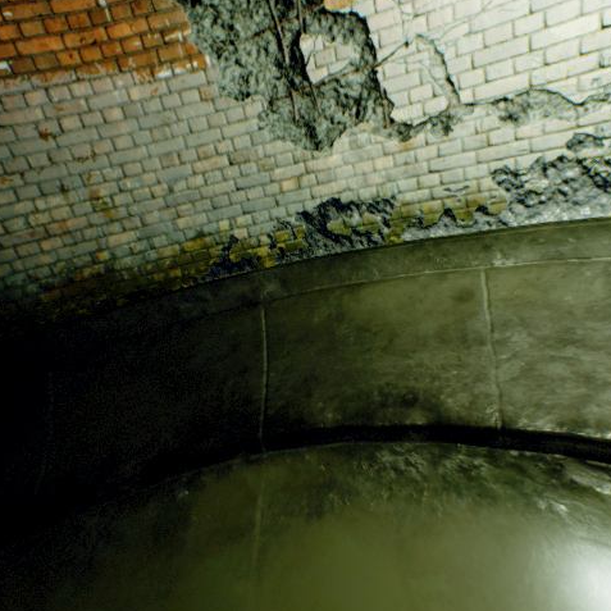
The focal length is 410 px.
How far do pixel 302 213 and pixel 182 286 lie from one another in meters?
1.18

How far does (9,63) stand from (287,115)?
72.7 inches

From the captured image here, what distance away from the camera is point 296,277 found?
11.2 ft

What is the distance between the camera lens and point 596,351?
2.18m

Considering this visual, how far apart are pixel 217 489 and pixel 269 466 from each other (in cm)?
29

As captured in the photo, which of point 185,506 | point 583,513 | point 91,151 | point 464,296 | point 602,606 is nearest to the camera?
point 602,606

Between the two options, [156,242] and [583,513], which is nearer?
[583,513]

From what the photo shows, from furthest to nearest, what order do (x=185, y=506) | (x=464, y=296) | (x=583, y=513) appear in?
(x=464, y=296) > (x=185, y=506) > (x=583, y=513)

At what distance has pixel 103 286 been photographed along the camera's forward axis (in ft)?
10.9

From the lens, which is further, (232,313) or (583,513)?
(232,313)

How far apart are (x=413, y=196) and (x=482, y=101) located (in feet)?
2.30

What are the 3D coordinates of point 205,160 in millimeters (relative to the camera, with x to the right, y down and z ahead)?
(-766, -1091, 3242)

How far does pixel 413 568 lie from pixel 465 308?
70.2 inches

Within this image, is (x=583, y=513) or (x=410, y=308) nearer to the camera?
(x=583, y=513)

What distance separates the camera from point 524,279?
108 inches

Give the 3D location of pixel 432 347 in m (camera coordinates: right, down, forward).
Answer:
(0.81, 0.28, 2.62)

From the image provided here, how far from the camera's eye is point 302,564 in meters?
1.54

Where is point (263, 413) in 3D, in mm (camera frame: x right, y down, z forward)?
(-254, 656, 2417)

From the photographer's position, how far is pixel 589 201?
105 inches

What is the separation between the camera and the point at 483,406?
2036 mm

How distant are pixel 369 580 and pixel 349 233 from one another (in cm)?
249

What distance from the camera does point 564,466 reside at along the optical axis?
173 cm

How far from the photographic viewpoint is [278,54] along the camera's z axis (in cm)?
300
